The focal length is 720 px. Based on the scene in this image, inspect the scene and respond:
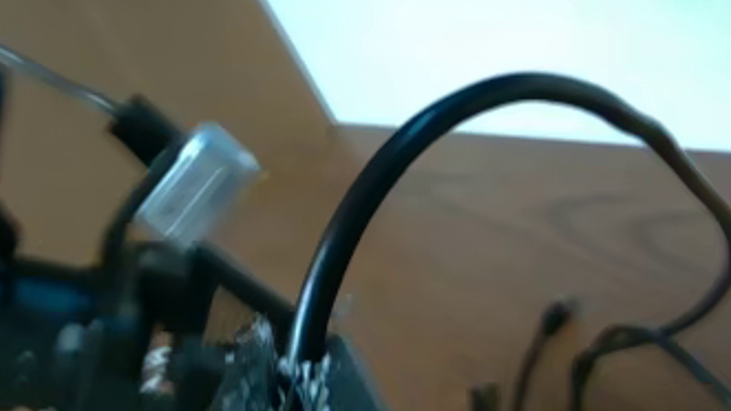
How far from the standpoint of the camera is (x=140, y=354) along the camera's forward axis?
0.819 ft

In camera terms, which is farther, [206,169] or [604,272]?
[604,272]

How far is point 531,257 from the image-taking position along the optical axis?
626 mm

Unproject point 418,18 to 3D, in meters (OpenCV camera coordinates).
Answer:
(0.058, -0.209, 0.798)

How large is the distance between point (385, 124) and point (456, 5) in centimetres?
30.8

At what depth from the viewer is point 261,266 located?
84.8cm

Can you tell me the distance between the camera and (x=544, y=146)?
759 millimetres

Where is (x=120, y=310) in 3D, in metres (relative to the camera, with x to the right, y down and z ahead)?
(-0.090, 0.038, 0.258)

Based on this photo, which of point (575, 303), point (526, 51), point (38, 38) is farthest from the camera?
point (38, 38)

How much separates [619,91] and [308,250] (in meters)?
0.37

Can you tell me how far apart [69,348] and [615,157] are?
548mm

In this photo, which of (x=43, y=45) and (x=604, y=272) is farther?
(x=43, y=45)

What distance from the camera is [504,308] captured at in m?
0.59

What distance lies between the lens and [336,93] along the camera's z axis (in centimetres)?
107.8

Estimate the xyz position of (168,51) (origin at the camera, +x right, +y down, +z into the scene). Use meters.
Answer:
(-0.279, -0.217, 0.976)

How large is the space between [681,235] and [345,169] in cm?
48.2

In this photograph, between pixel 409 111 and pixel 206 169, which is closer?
pixel 206 169

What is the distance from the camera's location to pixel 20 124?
879mm

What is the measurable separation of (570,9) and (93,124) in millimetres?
625

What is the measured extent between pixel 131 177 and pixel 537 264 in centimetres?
59.0

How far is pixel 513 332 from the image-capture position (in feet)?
1.84

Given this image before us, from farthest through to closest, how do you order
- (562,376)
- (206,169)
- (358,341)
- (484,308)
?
(358,341) > (484,308) > (562,376) > (206,169)

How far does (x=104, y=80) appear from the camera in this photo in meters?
0.93
